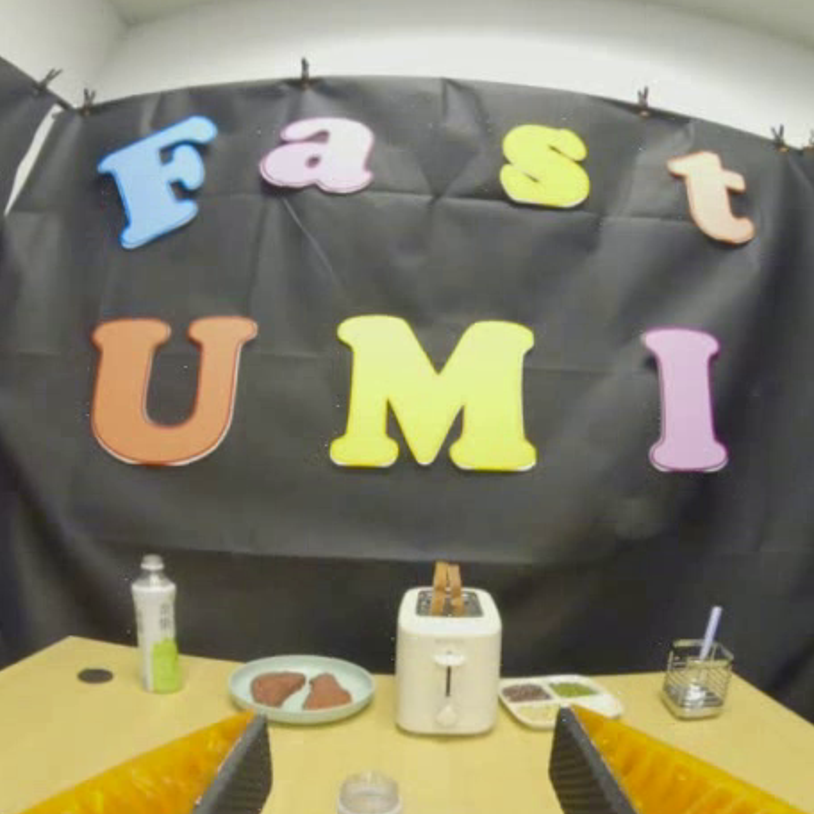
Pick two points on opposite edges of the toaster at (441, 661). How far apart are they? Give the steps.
True span ≈ 12.0 cm
Edge pixels: (397, 661), (500, 661)
Apparent span = 500 − 397 = 103 px
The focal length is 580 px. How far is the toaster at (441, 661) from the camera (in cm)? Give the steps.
Distance from the camera = focal length × true span / apparent span = 580 × 12.0 / 103 = 67.6 cm
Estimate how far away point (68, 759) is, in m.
0.46
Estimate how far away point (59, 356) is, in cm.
92.5
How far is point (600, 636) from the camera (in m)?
0.93
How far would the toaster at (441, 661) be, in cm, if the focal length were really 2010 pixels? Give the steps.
Distance from the camera = focal length × true span / apparent span = 2010 × 12.0 / 103 = 234.2 cm
